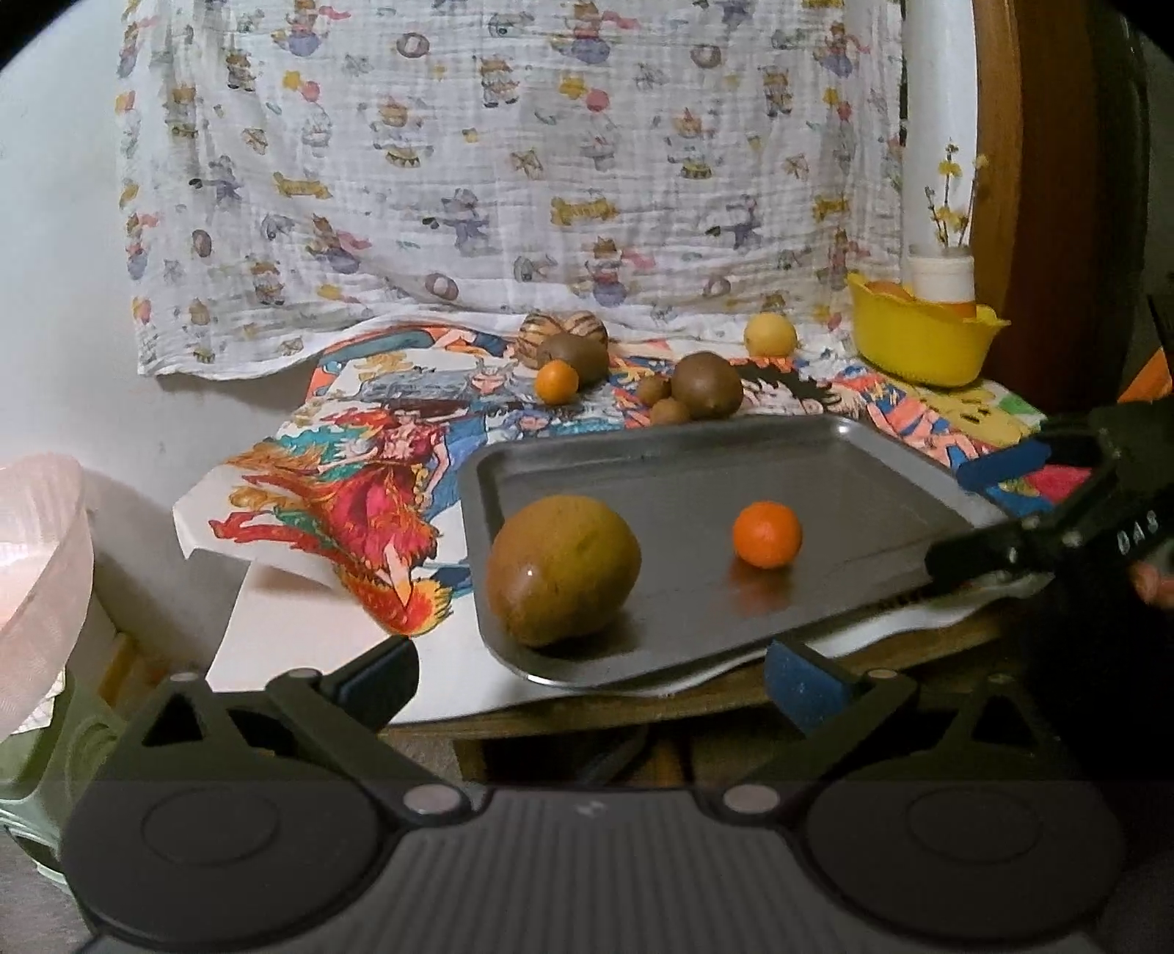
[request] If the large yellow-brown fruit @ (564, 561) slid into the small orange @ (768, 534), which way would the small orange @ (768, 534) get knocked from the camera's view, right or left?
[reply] Right.
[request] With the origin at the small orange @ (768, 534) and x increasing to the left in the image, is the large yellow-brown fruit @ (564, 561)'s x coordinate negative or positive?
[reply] Positive.
